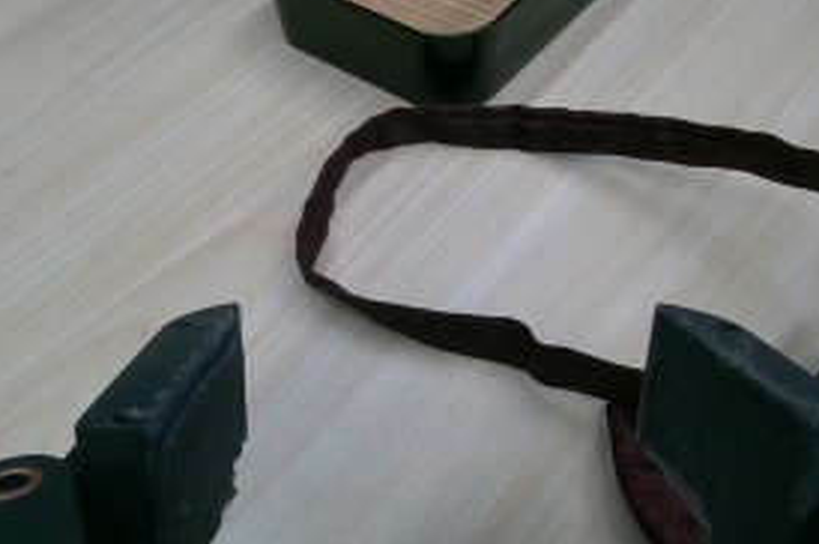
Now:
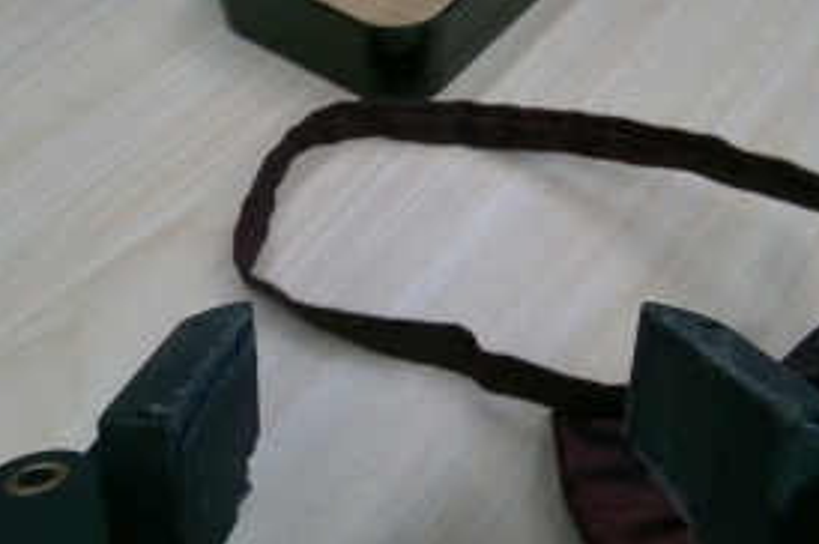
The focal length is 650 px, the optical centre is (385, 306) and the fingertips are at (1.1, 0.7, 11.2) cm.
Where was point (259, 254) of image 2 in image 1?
[320, 253]
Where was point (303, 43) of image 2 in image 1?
[358, 54]
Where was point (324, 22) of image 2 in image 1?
[379, 33]
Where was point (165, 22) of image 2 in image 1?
[227, 37]
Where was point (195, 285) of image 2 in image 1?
[259, 283]
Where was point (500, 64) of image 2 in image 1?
[551, 69]
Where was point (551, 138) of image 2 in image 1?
[602, 140]
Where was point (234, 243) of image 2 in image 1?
[297, 243]
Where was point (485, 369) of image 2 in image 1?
[539, 363]
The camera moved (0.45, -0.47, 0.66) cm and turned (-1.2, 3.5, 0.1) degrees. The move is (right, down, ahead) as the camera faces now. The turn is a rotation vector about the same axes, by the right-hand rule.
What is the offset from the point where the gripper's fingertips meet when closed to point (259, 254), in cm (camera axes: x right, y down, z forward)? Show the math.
Same point in image 1: (320, 253)
Lens distortion: small
Corrected for the turn = (320, 253) rotated by (1.2, -3.5, -0.1) degrees = (279, 239)
Shift in x = 279 - 259 = 20 px
Pixels from centre = 279 - 385 = -106 px
Depth = (focal length · move right - pixels from centre · move ahead) / shift = (650 · 0.45 - (-106) · 0.66) / 20 = (292.5 - (-69.96)) / 20 = 362.46 / 20 = 18.1 cm
Right of the camera = (x - centre x) · depth / focal length = (259 - 385) · 18.1 / 650 = -3.5 cm
Down from the camera = (y - centre y) · depth / focal length = (254 - 306) · 18.1 / 650 = -1.4 cm
Offset = (right, down, depth) - fingertips = (-3.5, -1.4, 18.1) - (1.1, 0.7, 11.2) = (-4.6, -2.1, 6.9) cm
Between the fingers? no
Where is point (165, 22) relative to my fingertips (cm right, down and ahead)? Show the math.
Same point in image 1: (227, 37)
Lens distortion: small
Corrected for the turn = (227, 37) rotated by (1.2, -3.5, -0.1) degrees = (182, 16)
Shift in x = 182 - 165 = 17 px
Pixels from centre = 182 - 385 = -203 px
Depth = (focal length · move right - pixels from centre · move ahead) / shift = (650 · 0.45 - (-203) · 0.66) / 17 = (292.5 - (-133.98)) / 17 = 426.48 / 17 = 25.1 cm
Right of the camera ≈ -8.6 cm
Down from the camera ≈ -11.1 cm
Offset = (right, down, depth) - fingertips = (-8.6, -11.1, 25.1) - (1.1, 0.7, 11.2) = (-9.7, -11.8, 13.9) cm
Between the fingers? no
